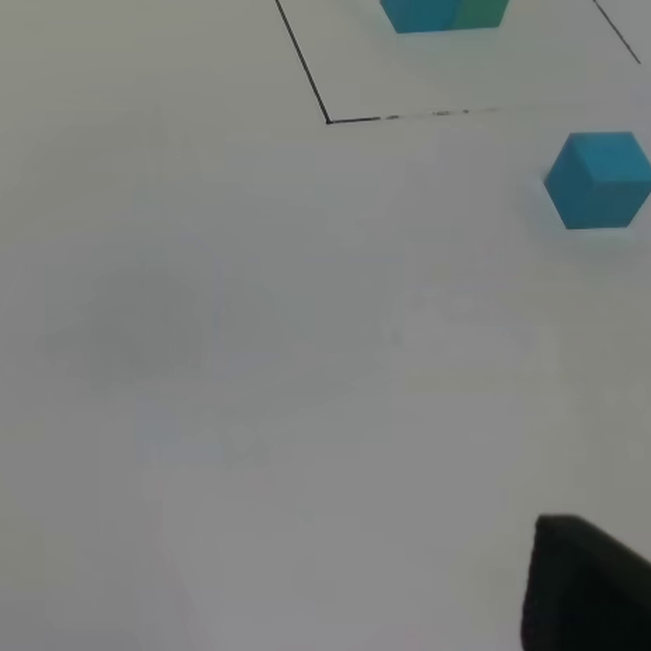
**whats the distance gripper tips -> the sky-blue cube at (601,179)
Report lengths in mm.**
About 424 mm.

